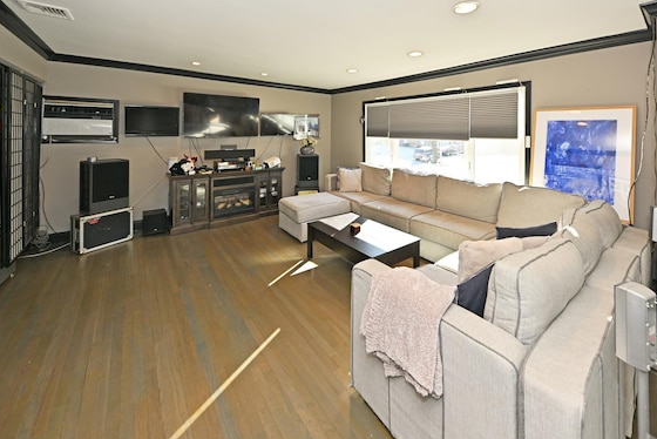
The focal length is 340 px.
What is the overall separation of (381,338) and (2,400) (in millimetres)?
2019

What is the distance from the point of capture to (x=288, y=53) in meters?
3.74

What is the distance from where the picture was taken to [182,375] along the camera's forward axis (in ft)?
6.80

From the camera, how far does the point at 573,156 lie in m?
3.32

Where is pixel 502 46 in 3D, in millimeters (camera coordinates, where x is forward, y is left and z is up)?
(3281, -1720, 1709)

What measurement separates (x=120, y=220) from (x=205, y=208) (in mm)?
1129

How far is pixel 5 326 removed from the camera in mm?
2540

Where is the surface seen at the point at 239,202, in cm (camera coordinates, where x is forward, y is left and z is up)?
(563, 145, 28)

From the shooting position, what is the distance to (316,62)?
4.19 metres

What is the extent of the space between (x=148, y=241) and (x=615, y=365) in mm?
4811

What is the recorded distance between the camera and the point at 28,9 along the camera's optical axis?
103 inches

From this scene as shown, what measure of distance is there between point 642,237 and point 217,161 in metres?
5.26

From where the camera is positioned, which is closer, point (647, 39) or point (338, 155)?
point (647, 39)

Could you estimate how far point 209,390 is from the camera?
1.95m

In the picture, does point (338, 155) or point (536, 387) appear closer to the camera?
point (536, 387)

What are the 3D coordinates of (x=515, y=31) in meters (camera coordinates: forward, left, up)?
(2.82, -1.59, 1.60)

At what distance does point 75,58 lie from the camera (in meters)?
4.15

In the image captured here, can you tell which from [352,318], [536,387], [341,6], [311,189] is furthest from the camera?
[311,189]

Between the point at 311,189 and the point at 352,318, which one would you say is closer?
the point at 352,318

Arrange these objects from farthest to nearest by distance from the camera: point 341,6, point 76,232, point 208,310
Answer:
point 76,232 > point 208,310 > point 341,6

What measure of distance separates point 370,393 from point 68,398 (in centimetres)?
161

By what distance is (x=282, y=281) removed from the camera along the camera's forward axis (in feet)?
11.1

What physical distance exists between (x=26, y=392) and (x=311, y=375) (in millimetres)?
1552
